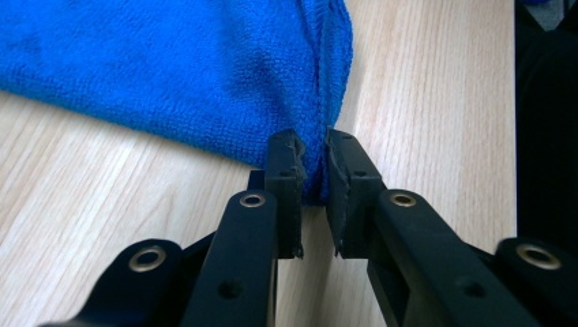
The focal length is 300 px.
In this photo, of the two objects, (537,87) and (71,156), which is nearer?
(71,156)

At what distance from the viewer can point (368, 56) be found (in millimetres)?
133

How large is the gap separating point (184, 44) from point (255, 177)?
2.58 inches

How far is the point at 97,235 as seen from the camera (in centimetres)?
10.3

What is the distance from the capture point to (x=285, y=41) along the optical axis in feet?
0.34

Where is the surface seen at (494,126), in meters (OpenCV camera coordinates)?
(0.086, -0.015, 0.122)

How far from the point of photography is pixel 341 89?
4.21 inches

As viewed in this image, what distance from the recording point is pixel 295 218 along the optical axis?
7.7 cm

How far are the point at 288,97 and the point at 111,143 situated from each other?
7.3 cm

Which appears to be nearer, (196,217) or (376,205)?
(376,205)

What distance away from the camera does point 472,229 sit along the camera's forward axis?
106 millimetres

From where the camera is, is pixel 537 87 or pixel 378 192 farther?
pixel 537 87

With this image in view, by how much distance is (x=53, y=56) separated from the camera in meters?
0.11

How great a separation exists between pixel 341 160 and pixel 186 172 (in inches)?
2.39

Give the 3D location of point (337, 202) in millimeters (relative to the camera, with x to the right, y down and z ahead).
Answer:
(14, 11, 84)

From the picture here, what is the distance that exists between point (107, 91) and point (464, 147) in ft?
0.45

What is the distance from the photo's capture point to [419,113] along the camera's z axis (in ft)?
0.40

